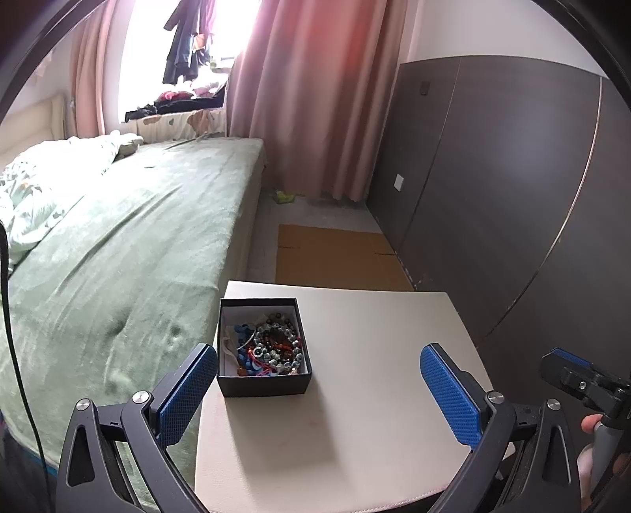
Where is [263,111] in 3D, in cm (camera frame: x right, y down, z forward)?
(-34.3, -103.3, 126.0)

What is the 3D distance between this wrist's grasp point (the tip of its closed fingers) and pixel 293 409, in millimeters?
185

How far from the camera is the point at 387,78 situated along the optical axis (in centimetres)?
113.9

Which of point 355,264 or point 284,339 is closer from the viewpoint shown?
point 284,339

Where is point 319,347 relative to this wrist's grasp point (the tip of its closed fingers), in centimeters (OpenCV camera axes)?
(0.3, 7.0, 20.8)

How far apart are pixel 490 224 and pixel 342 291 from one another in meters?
0.635

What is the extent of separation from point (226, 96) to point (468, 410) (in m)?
1.773

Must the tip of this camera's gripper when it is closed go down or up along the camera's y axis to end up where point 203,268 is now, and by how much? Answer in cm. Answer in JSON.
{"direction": "up", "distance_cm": 4.6}

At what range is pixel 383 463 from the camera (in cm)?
21.4

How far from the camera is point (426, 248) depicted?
3.504 feet

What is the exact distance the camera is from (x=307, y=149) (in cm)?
143.6

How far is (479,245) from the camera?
724 millimetres

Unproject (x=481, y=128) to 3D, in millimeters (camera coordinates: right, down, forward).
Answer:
(624, -557, 641)

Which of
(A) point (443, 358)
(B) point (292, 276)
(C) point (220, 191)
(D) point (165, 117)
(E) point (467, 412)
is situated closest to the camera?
(E) point (467, 412)

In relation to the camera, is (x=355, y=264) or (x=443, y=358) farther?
(x=355, y=264)

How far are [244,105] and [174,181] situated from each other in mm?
899

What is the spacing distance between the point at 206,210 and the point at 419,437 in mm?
672

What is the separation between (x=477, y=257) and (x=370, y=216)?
41.82 inches

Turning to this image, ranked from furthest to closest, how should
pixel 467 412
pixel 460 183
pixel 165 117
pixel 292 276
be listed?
pixel 165 117 > pixel 292 276 > pixel 460 183 > pixel 467 412

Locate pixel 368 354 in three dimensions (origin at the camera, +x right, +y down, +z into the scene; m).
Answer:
(0.076, 0.118, 0.340)

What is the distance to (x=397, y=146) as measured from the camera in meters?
1.310

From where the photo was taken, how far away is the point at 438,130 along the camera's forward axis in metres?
0.902

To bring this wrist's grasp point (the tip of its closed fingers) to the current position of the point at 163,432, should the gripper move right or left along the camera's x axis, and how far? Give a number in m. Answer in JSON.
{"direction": "left", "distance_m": 0.048}

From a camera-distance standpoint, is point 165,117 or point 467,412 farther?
point 165,117

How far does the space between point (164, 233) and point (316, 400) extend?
1.603ft

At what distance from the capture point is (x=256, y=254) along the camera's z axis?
1.179 meters

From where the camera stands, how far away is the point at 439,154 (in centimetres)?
92.7
